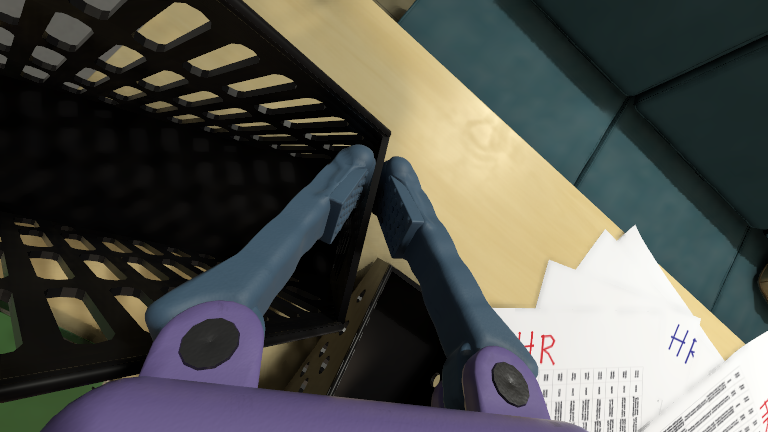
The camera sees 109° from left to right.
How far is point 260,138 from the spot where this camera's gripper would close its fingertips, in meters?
0.095

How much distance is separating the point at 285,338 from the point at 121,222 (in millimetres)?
174

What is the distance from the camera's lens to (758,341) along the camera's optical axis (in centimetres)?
32.5

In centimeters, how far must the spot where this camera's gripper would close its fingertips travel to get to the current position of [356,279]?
11.4

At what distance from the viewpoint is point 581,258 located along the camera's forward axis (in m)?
0.274

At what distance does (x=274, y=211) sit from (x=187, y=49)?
129mm

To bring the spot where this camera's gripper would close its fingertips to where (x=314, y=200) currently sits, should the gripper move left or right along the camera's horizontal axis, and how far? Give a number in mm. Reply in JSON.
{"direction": "left", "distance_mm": 17}

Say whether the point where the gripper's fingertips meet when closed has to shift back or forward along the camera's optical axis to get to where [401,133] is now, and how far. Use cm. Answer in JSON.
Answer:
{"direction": "forward", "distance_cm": 10.2}

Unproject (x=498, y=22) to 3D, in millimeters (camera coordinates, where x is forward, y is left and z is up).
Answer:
(672, -276, 467)

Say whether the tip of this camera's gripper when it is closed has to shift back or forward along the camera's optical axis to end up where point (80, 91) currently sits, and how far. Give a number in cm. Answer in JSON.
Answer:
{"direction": "forward", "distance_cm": 4.2}

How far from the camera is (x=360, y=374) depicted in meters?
0.219

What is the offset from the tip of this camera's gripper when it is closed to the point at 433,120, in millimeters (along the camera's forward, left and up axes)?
(109, -49, 64)

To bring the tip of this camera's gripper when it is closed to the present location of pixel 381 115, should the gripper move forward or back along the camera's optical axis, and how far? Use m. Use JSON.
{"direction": "forward", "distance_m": 0.098}

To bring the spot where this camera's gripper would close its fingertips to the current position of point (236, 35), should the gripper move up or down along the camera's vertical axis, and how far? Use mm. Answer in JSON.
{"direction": "up", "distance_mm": 30}

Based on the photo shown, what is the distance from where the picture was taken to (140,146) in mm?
189

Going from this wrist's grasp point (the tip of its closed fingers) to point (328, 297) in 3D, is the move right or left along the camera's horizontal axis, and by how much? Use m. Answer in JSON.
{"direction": "left", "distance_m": 0.025}

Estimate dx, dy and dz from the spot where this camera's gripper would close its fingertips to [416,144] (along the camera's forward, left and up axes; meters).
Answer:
(0.104, -0.033, 0.042)

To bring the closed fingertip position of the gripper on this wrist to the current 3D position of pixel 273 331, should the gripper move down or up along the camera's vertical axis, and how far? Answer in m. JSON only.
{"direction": "down", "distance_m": 0.057}

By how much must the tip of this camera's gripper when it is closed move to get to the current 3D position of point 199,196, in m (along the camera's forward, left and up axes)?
(0.062, 0.124, -0.006)

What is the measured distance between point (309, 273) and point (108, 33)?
16.1 cm
